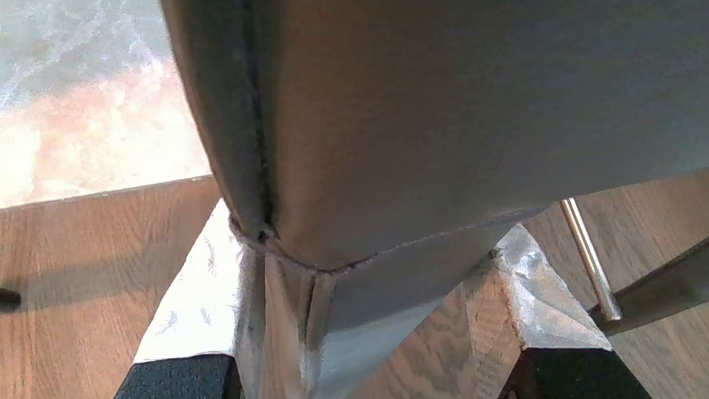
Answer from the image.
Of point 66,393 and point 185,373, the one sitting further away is point 66,393.
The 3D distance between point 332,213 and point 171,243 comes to 22.7 inches.
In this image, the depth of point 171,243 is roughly 23.4 inches.
